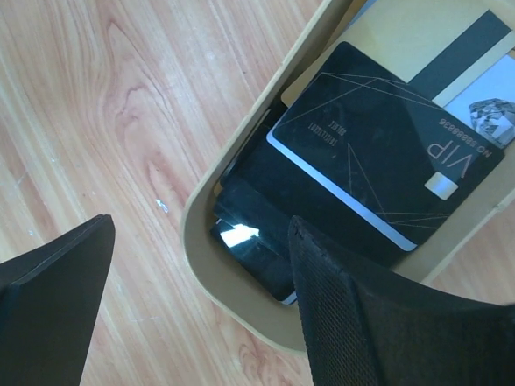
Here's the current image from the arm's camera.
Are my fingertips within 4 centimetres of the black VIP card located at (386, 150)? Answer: no
